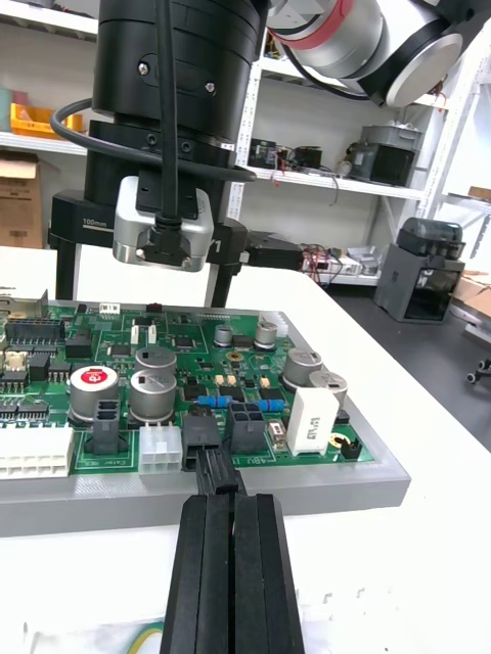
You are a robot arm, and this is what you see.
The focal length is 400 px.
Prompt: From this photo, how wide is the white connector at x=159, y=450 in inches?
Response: 0.6in

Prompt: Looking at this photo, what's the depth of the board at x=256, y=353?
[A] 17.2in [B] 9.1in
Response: B

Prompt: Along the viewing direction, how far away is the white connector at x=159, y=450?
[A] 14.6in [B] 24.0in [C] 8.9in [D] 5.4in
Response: D

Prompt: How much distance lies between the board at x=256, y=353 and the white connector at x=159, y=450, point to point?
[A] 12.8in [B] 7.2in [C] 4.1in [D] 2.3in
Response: C

